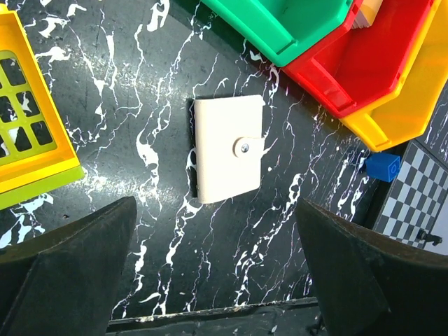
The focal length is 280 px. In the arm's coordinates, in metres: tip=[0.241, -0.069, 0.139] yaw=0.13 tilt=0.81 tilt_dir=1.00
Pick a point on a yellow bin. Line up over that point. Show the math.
Yellow bin: pixel (35, 168)
Going straight down, the gripper lands at: (139, 157)
Offset right in the image ≈ -0.080 m
Offset up in the image ≈ 0.007 m (as if seen from straight overhead; perspective puts the point's pixel below the landing spot)
Image right, in the arm's axes = (cos(yaw), sin(yaw)) = (cos(0.13), sin(0.13)) = (0.992, 0.130)
Image up, in the arm's axes = (-sin(yaw), cos(yaw)) = (-0.130, 0.992)
Move = offset right * image right + offset up * image up = -0.080 * (0.992, 0.130) + 0.007 * (-0.130, 0.992) = (-0.080, -0.003) m
Goal = tip + move = (0.241, -0.069) + (-0.080, -0.003) = (0.161, -0.072) m
Length of the move = sqrt((-0.080)^2 + (-0.003)^2) = 0.080 m
Lined up to begin with (within 0.02 m)? 0.080 >= 0.02, so no
